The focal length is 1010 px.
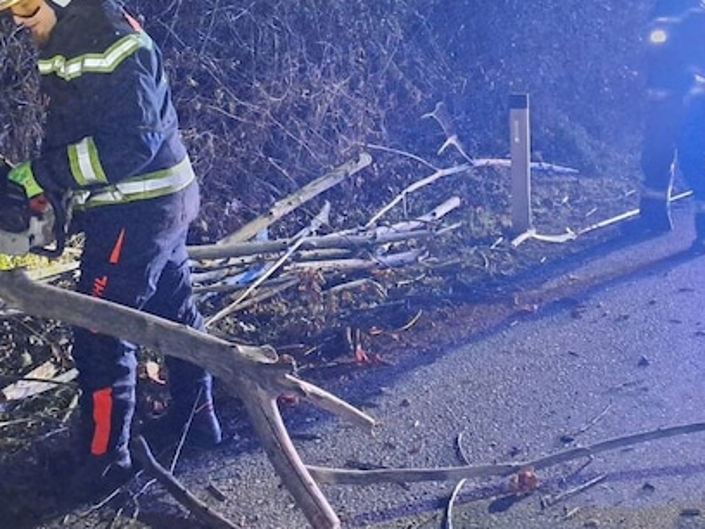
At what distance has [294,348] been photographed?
581cm

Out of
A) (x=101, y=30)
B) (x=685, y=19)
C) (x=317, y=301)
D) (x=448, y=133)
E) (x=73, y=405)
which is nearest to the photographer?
(x=101, y=30)

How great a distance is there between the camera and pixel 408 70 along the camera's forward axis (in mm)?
9871

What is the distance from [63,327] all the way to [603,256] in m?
3.85

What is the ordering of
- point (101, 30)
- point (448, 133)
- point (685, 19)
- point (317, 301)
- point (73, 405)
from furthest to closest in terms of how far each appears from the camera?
point (448, 133) → point (685, 19) → point (317, 301) → point (73, 405) → point (101, 30)

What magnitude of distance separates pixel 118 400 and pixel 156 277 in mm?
540

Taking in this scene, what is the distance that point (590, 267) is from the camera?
710 cm

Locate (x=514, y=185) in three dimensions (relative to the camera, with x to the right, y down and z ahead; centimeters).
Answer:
(126, -61, 780)

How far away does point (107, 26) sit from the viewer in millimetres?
4050

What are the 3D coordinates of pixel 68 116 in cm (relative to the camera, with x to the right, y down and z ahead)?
(-112, -58, 408)

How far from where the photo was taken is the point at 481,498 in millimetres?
4204

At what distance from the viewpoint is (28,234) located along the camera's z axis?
4110 mm

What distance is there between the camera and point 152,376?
5406 millimetres

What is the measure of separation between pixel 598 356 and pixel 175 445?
2377mm

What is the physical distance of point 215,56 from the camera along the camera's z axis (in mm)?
8106

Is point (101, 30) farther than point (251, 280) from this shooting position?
No

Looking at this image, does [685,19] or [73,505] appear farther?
[685,19]

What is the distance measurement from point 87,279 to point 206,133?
357cm

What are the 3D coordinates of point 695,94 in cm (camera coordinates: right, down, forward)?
(261, -130, 750)

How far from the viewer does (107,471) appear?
14.3 feet

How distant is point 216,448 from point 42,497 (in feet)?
2.65

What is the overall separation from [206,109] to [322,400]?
488cm

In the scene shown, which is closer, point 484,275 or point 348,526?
point 348,526
